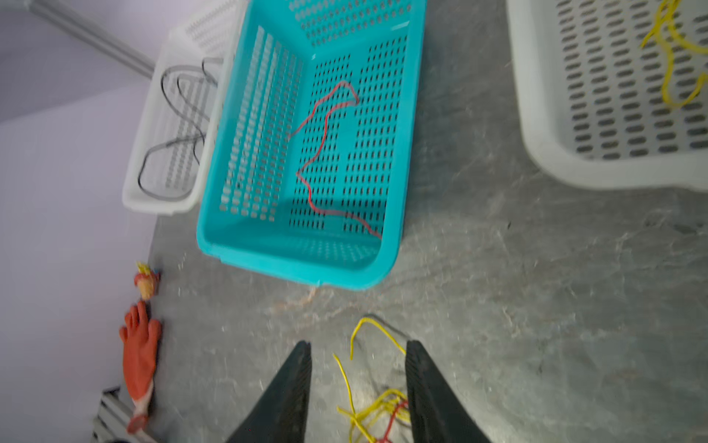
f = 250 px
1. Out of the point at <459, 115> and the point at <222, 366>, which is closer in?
point at <459, 115>
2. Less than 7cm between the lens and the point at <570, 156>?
Nope
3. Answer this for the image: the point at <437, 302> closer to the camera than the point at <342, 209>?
Yep
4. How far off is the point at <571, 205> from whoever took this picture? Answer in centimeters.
21.4
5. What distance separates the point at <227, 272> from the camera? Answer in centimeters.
42.8
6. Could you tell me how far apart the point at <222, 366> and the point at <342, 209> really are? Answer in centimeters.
30.7
